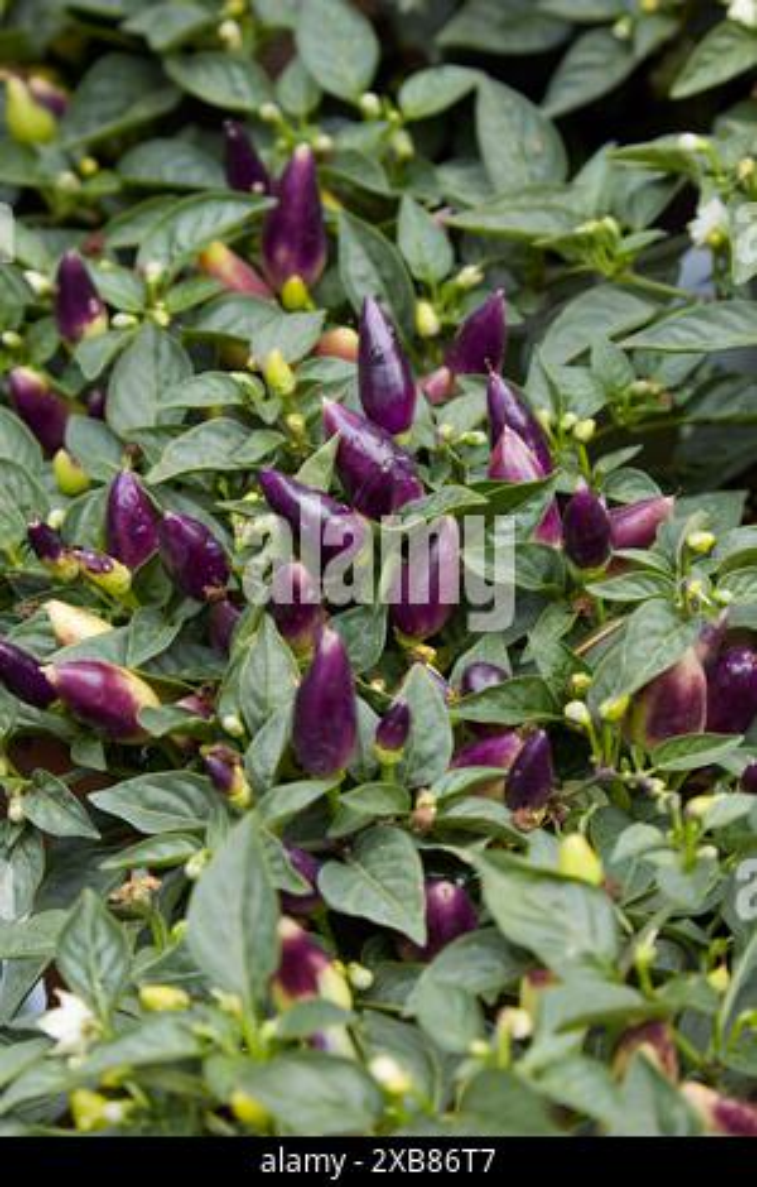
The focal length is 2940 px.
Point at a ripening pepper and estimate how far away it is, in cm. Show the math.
Pixel: (296, 226)
Edges: (291, 279), (301, 145)
Apparent span = √((301 − 291)² + (279 − 145)²) = 134 px
Real span ≈ 3.5 cm
Distance from the camera = focal length × real span ÷ apparent span = 2940 × 3.5 ÷ 134 = 76.8 cm
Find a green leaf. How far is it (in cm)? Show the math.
Pixel: (235, 915)
Edges: (235, 991), (246, 817)
Apparent span = √((246 − 235)² + (991 − 817)²) = 174 px
Real span ≈ 3.4 cm
Distance from the camera = focal length × real span ÷ apparent span = 2940 × 3.4 ÷ 174 = 57.4 cm
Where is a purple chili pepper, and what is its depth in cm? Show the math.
Pixel: (326, 710)
Edges: (321, 774), (331, 630)
Apparent span = √((331 − 321)² + (774 − 630)²) = 144 px
Real span ≈ 3.0 cm
Distance from the camera = focal length × real span ÷ apparent span = 2940 × 3.0 ÷ 144 = 61.2 cm
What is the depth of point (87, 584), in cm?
69.8
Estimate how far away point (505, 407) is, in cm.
68.0
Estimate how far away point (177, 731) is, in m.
0.656
